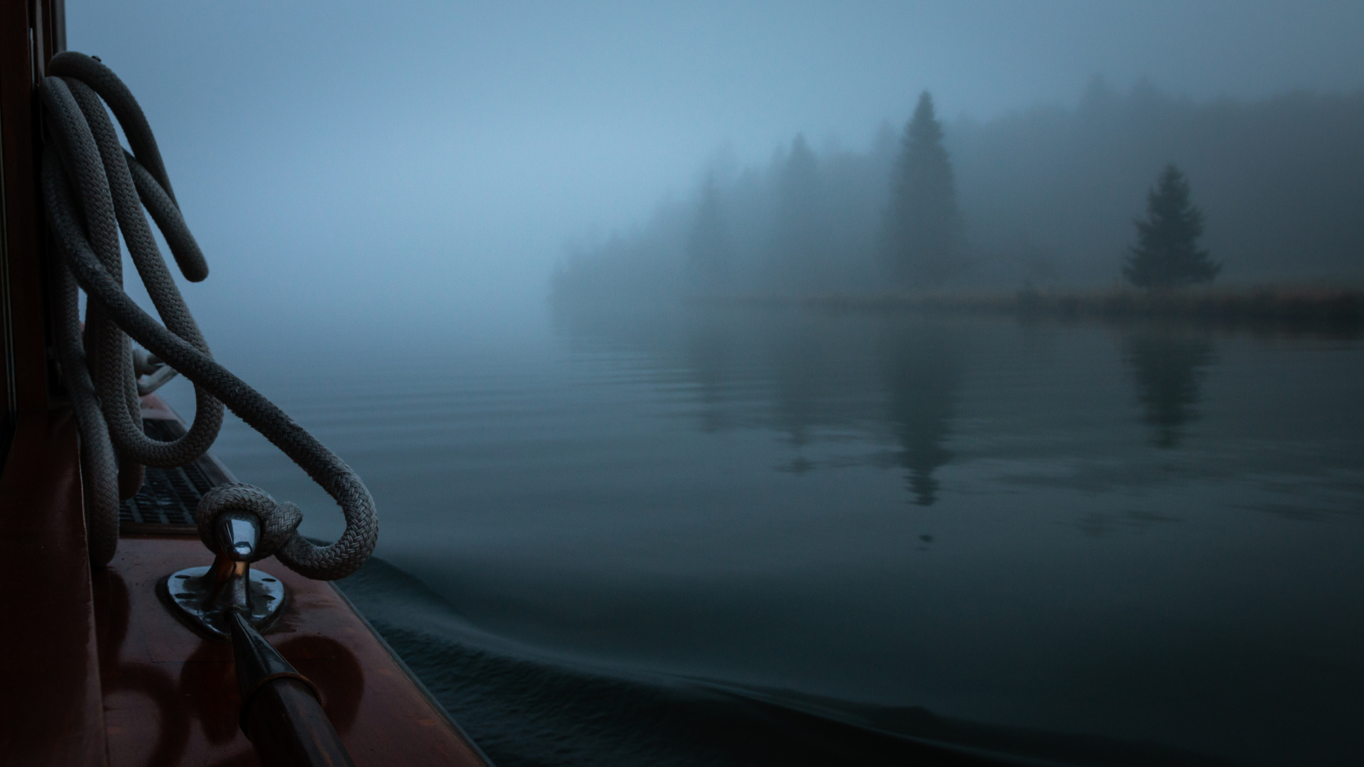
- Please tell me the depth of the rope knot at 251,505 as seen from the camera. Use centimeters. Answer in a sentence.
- The camera sees the rope knot at 251,505 at a depth of 91 cm.
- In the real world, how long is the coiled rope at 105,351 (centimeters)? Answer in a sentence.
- The longest side of the coiled rope at 105,351 is approximately 50 cm.
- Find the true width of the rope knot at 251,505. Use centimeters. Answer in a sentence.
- For the rope knot at 251,505, the width is 8 cm.
